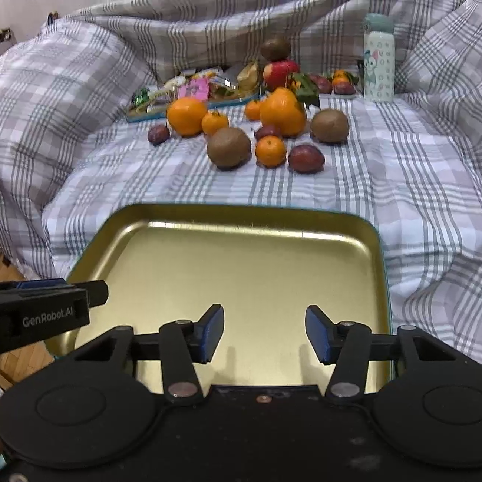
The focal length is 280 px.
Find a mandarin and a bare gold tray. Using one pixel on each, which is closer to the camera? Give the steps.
Mandarin: at (270, 150), depth ≈ 32.7 cm
Bare gold tray: at (252, 210), depth ≈ 29.0 cm
Compare the depths: 29.0 < 32.7
Closer: bare gold tray
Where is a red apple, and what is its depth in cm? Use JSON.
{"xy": [278, 72], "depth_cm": 47.4}
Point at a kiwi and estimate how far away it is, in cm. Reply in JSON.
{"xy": [228, 147], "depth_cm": 33.3}
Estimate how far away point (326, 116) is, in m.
0.35
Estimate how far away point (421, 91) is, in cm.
41.8
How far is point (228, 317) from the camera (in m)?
0.24
